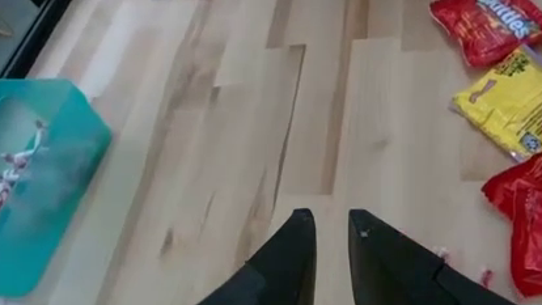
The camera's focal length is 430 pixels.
To center on the yellow candy packet at (526, 88), the arm must translate right.
To grasp the red packet at (488, 16), the jaws have to slide right.
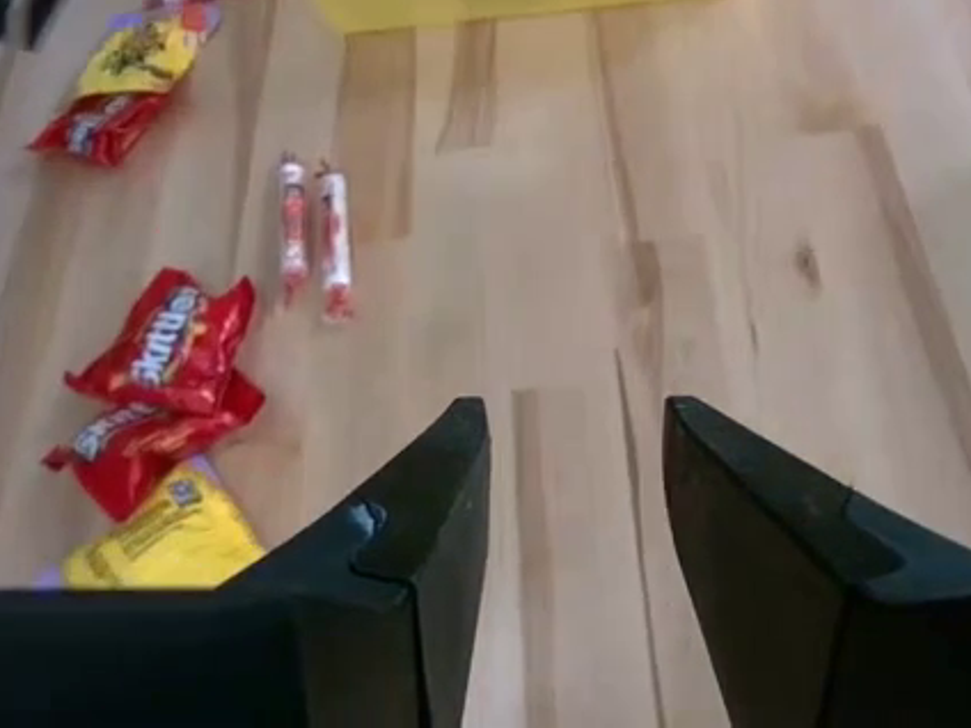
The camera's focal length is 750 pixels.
To center on the red candy packet at (163, 369), the arm must translate left.
To grasp the yellow packet at (184, 546), the jaws have to slide left.
